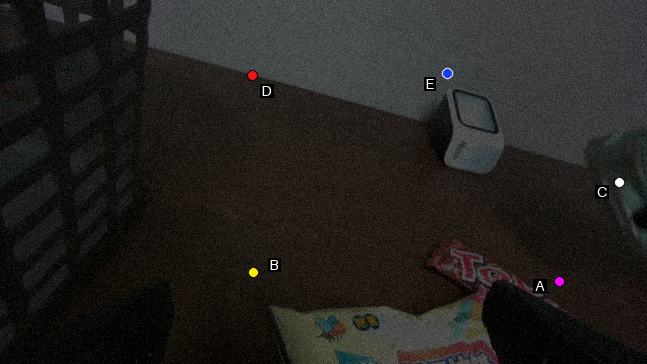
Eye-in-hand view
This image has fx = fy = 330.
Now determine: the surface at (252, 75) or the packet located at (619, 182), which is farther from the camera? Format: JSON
{"answer": "surface at (252, 75)"}
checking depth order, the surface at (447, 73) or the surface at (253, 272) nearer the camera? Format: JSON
{"answer": "surface at (253, 272)"}
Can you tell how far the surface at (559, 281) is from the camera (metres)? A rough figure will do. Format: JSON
{"answer_m": 0.37}
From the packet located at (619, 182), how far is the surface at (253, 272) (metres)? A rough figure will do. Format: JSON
{"answer_m": 0.33}
